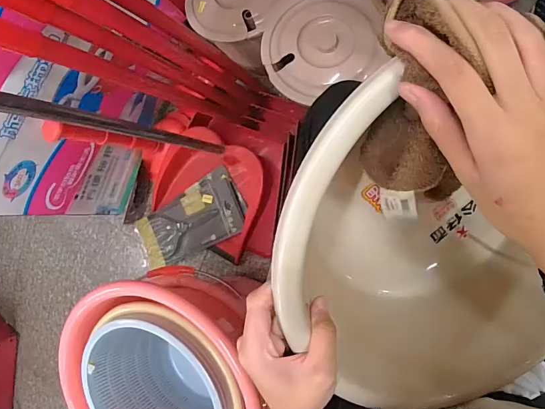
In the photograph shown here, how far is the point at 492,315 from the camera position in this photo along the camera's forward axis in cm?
38.5

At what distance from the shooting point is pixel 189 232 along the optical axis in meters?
0.919

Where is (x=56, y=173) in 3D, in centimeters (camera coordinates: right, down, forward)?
(-40.1, -6.3, 67.9)

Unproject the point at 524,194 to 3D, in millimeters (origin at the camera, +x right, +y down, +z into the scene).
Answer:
(123, -7, 174)

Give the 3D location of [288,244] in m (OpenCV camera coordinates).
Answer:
(0.009, 0.023, 0.239)

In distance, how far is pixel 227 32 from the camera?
0.693m

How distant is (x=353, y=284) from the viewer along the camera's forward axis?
40.4cm

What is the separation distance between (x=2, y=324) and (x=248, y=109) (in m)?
1.037

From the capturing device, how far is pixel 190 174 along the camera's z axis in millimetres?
914

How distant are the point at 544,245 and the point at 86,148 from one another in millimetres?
739

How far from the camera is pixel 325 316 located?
0.907ft

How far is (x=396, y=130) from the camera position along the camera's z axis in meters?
0.245

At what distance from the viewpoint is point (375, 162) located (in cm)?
26.4

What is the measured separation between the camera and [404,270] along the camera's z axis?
0.406 meters
